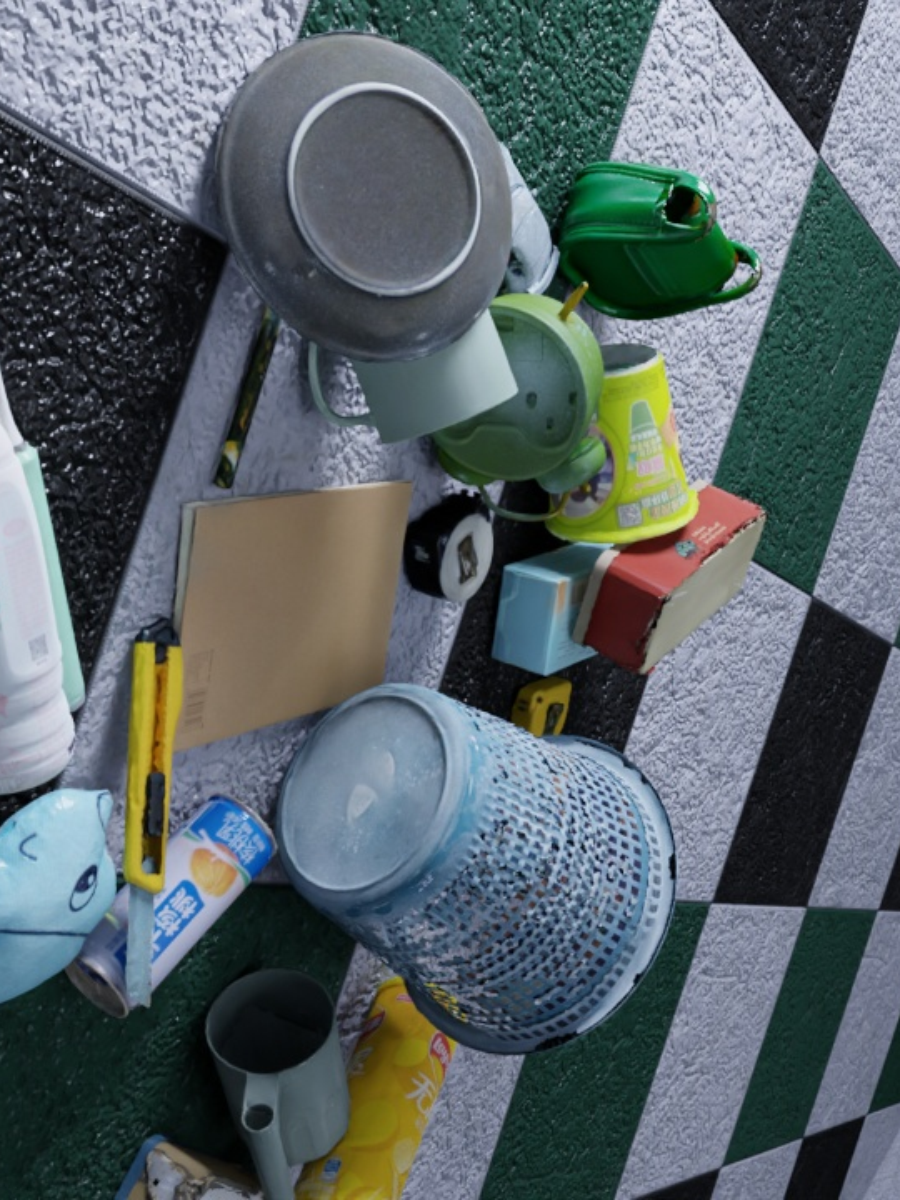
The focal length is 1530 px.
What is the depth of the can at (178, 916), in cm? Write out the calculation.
Edges: (253, 812), (87, 999)
Physical span ≈ 14.5 cm
Span in pixels = sqrt((253 - 87)^2 + (999 - 812)^2) = 250 px
Distance = focal length * physical span / span in pixels = 1530 * 14.5 / 250 = 88.7 cm
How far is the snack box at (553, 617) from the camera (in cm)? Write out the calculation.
Edges: (554, 549), (554, 674)
Physical span ≈ 9.6 cm
Span in pixels = 674 - 549 = 125 px
Distance = focal length * physical span / span in pixels = 1530 * 9.6 / 125 = 117.5 cm
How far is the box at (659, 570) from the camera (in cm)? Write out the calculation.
Edges: (590, 647), (753, 502)
Physical span ≈ 16.3 cm
Span in pixels = sqrt((753 - 590)^2 + (647 - 502)^2) = 218 px
Distance = focal length * physical span / span in pixels = 1530 * 16.3 / 218 = 114.4 cm
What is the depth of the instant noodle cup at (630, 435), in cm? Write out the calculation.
Edges: (621, 344), (621, 545)
Physical span ≈ 14.7 cm
Span in pixels = 545 - 344 = 201 px
Distance = focal length * physical span / span in pixels = 1530 * 14.7 / 201 = 111.9 cm
